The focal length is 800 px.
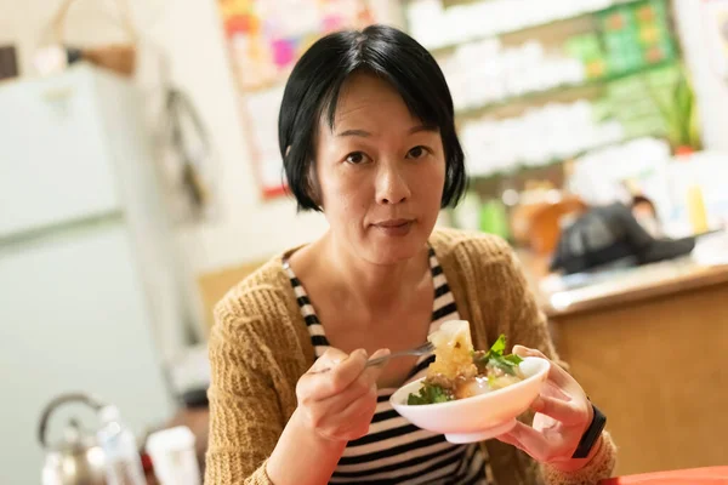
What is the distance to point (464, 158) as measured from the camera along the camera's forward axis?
1.33 m

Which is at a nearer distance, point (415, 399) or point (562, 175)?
point (415, 399)

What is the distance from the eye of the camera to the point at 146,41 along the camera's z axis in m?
3.57

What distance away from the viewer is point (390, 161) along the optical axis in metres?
1.09

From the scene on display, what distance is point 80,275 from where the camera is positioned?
3045mm

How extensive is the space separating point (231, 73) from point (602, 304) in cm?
228

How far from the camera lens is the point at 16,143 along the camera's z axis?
299 centimetres

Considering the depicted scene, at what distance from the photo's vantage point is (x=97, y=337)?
10.1 ft

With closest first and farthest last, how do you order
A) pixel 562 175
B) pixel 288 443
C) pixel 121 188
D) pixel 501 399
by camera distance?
pixel 501 399, pixel 288 443, pixel 121 188, pixel 562 175

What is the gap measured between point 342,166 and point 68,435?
1.07 meters

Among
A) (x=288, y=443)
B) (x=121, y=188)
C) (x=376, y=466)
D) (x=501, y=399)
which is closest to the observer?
(x=501, y=399)

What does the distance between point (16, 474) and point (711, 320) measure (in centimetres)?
261

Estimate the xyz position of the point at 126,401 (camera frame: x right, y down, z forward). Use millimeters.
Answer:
(-917, 617, 3094)

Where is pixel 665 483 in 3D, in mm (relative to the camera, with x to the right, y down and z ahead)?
(367, 293, 973)

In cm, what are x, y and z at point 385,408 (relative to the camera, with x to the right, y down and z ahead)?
(3, 26, 127)

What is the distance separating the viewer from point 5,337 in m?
3.08

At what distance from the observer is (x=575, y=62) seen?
135 inches

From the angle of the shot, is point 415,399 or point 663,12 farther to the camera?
point 663,12

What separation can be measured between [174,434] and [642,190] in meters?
1.91

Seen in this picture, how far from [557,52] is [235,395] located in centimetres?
278

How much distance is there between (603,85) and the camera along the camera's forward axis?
3.47 metres

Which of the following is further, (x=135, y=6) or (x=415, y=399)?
(x=135, y=6)

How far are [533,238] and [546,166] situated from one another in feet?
1.48
